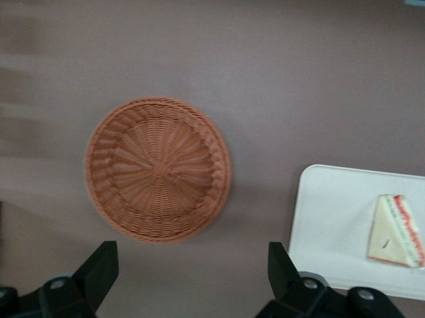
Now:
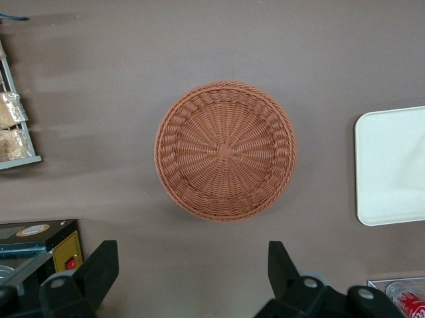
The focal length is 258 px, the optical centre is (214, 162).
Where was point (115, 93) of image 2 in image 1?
[67, 85]
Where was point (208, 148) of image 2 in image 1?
[144, 162]
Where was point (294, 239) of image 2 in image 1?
[216, 277]
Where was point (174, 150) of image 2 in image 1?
[110, 155]
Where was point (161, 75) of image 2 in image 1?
[116, 77]
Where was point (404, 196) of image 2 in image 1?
[339, 260]
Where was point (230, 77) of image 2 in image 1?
[184, 95]
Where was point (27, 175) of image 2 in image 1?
out of view
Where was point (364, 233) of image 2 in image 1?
hidden
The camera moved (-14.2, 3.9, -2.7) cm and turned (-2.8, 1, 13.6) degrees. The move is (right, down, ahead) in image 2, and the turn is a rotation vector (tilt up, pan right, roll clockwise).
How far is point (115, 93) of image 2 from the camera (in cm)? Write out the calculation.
Same point in image 1: (67, 85)
Lens distortion: small
With the camera's turn undone = (67, 85) rotated by (2.8, -1, -13.6) degrees = (43, 109)
Shift in x = 43 - 115 = -72 px
Pixels from centre = 43 - 214 = -171 px
Depth = (focal length * move right - pixels from centre * move ahead) / shift = (258 * (-14.2) - (-171) * (-2.7)) / (-72) = (-3663.6 - 461.7) / (-72) = -4125.3 / (-72) = 57.3 cm
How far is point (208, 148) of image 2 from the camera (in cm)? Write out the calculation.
Same point in image 1: (144, 162)
Lens distortion: small
With the camera's turn undone = (144, 162) rotated by (2.8, -1, -13.6) degrees = (140, 167)
Shift in x = 140 - 208 = -68 px
Pixels from centre = 140 - 214 = -74 px
Depth = (focal length * move right - pixels from centre * move ahead) / shift = (258 * (-14.2) - (-74) * (-2.7)) / (-68) = (-3663.6 - 199.8) / (-68) = -3863.4 / (-68) = 56.8 cm
